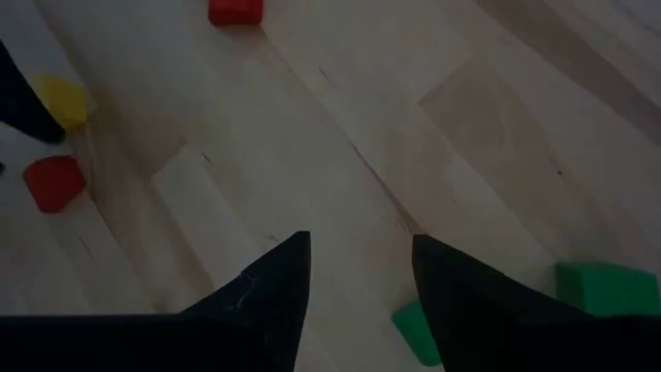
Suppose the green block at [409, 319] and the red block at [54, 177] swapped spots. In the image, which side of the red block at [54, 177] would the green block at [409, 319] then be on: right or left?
Left.

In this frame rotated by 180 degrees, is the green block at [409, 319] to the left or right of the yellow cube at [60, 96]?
Left.

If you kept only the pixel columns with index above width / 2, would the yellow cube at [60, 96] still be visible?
No.

